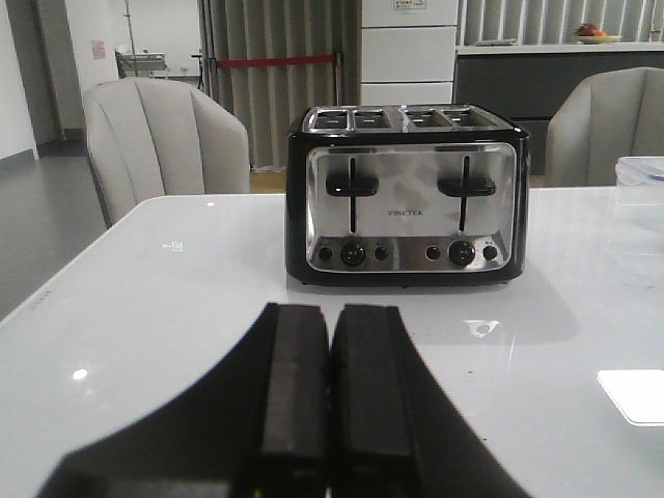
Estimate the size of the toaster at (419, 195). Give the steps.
True size ≈ 24.7 cm
Edge pixels: (286, 195), (526, 195)
Size in the image = 526 - 286 = 240 px
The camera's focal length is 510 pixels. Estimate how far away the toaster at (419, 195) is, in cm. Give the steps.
Distance from the camera = focal length * true size / size in the image = 510 * 24.7 / 240 = 52.5 cm
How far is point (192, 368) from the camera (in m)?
0.44
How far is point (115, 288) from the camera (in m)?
0.59
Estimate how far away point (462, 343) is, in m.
0.47
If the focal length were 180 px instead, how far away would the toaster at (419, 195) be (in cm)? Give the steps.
Distance from the camera = focal length * true size / size in the image = 180 * 24.7 / 240 = 18.5 cm
